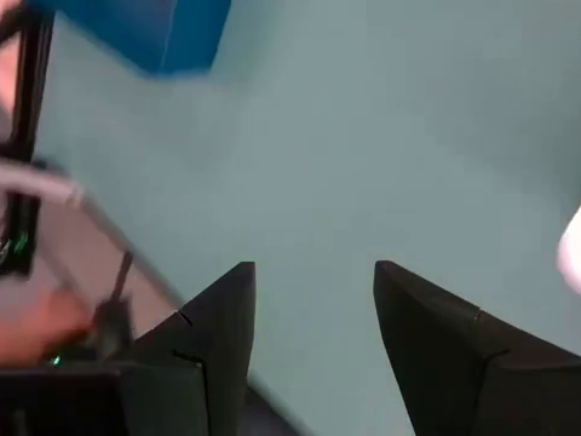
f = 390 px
Point 414,204 further away than point 442,418?
(a) No (b) Yes
(b)
How far does the camera sit from point 408,160?
(a) 30.3 centimetres (b) 14.9 centimetres
(a)
Looking at this photo, what's the depth of point 383,80?
(a) 16.7 centimetres (b) 30.0 centimetres
(b)
I need the actual distance from point 408,160 to point 370,254, not the on-screen one.
(a) 8.6 centimetres (b) 3.9 centimetres
(a)
I want to know how far point 171,112 is from the camera.
(a) 43.7 centimetres (b) 88.2 centimetres
(a)
